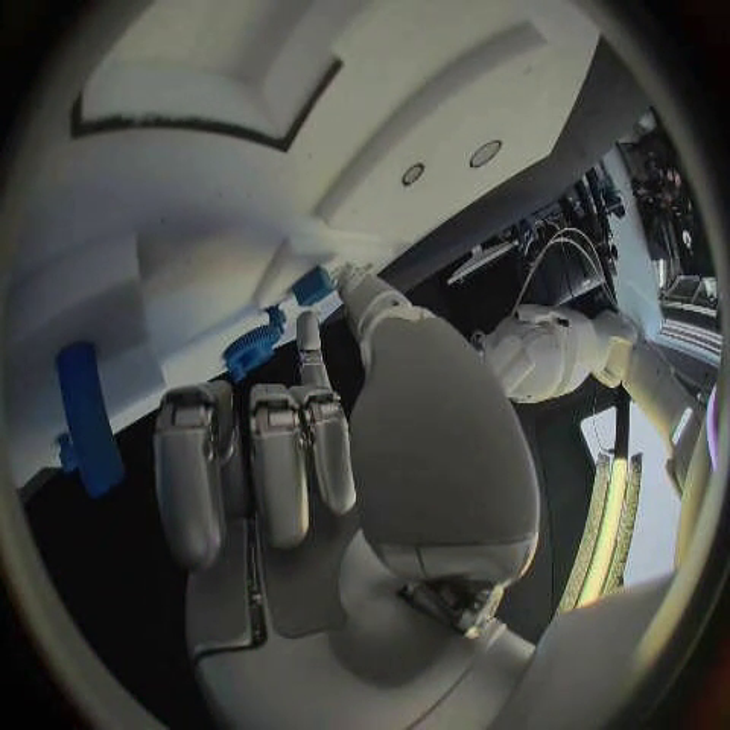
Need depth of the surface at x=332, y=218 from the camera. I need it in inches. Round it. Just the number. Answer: 3
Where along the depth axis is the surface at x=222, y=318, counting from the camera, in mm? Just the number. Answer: 119
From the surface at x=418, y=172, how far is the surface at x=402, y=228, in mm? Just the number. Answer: 60
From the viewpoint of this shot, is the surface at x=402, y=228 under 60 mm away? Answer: no
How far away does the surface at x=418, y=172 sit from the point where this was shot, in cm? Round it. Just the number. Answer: 8
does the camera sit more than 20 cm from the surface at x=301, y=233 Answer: no
